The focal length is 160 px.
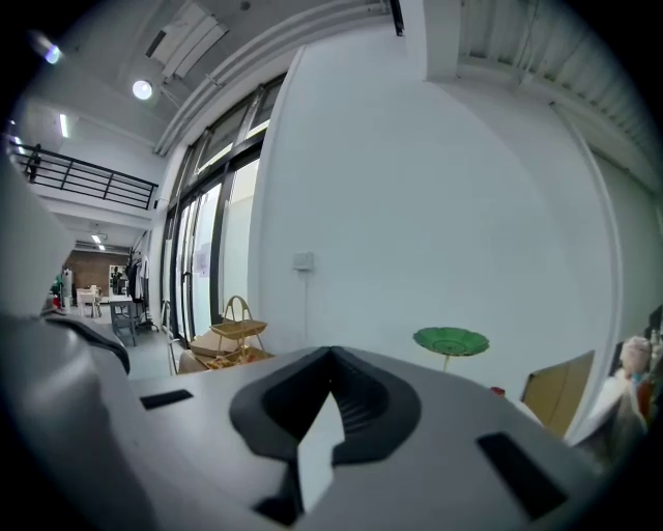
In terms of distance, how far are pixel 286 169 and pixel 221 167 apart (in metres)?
1.53

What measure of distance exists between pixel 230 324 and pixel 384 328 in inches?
25.77

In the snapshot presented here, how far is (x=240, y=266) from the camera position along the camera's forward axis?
4.520ft

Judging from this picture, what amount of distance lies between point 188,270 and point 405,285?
2596 millimetres

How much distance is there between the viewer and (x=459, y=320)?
18.89 inches

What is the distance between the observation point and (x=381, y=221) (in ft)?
2.01

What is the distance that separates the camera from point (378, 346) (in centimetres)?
58.3

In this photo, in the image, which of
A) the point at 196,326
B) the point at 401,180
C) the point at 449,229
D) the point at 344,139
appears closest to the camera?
the point at 449,229

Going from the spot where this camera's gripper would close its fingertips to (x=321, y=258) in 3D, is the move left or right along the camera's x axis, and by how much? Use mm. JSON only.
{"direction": "left", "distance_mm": 43}

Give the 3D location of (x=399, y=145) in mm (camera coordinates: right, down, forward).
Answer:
(313, -576, 593)

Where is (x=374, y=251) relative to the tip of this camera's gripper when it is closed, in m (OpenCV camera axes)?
(0.176, -0.120, 0.512)

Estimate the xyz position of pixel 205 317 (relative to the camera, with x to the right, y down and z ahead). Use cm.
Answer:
(-156.6, 61.3, 157.3)

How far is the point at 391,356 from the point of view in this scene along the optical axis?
561 mm

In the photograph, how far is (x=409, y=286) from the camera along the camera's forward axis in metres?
0.56

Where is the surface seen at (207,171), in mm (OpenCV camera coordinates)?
(-1749, -1352, 1639)

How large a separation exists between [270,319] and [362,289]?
51.5cm

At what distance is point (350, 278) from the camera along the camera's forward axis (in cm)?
64.8

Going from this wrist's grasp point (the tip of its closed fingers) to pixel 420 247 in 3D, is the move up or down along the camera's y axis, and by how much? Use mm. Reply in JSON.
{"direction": "up", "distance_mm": 133}

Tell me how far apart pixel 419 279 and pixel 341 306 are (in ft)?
1.09

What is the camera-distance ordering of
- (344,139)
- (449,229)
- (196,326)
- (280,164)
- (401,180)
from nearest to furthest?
(449,229)
(401,180)
(344,139)
(280,164)
(196,326)

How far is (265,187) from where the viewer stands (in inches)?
33.66

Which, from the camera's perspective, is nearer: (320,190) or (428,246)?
(428,246)

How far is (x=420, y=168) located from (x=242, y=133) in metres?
2.33

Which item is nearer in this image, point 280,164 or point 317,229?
point 317,229

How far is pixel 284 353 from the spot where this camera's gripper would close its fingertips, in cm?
78.9

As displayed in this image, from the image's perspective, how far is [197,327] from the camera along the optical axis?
166.9cm

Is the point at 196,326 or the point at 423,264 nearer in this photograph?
the point at 423,264
